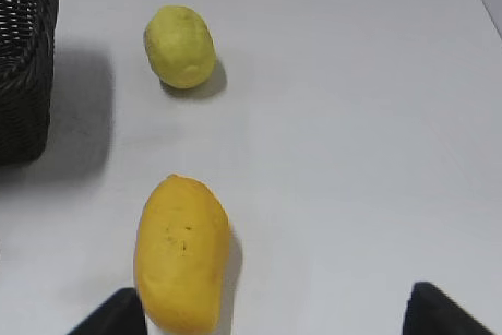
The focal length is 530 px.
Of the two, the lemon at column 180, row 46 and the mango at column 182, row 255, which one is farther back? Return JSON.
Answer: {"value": "lemon"}
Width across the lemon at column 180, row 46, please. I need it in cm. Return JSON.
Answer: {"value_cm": 5.6}
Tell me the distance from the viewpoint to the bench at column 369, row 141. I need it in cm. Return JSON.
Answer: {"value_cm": 43.2}
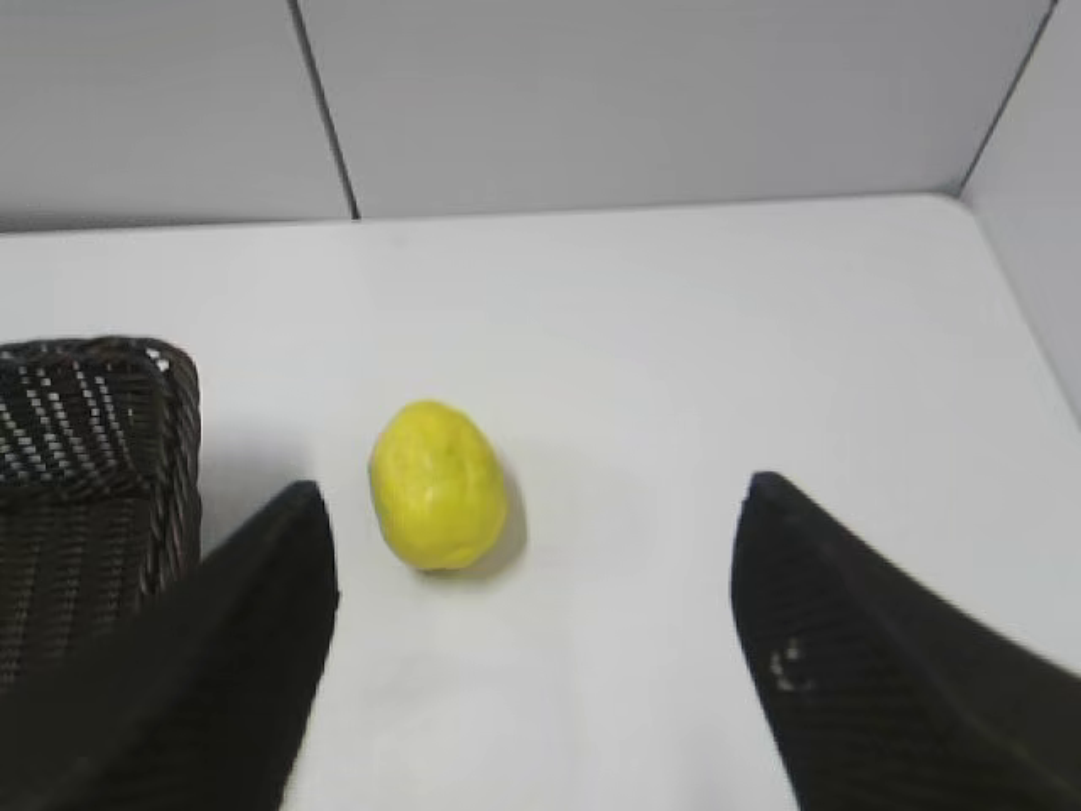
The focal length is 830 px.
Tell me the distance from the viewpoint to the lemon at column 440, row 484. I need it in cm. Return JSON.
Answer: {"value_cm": 35.7}
